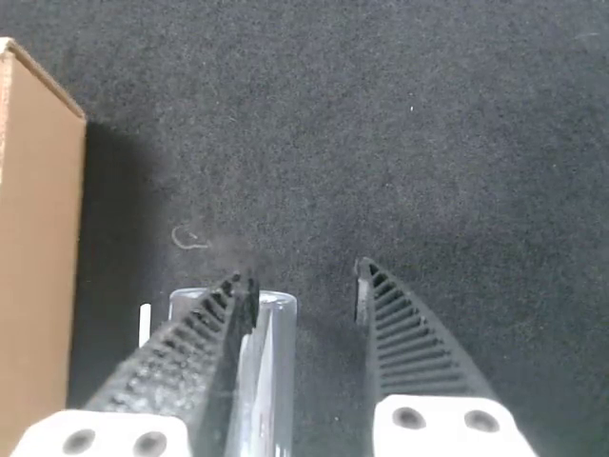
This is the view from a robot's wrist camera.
Report the point-to-point distance between the point at (88, 70) and the point at (521, 354). Give it in centimetres. Round it. Number only.
=> 21
Distance from camera: which is greater, the point at (521, 354) or the point at (421, 67)?
=> point at (421, 67)
So how far away from us is the point at (438, 82) in this picture in centimetres? Round it. Number only.
=> 18
What's the distance between the point at (363, 21) and the point at (519, 236) in centimetres? Round it. Number only.
=> 11
I want to know how far the point at (363, 21) is from the camera. Give it in centimetres. Round it. Number only.
=> 19
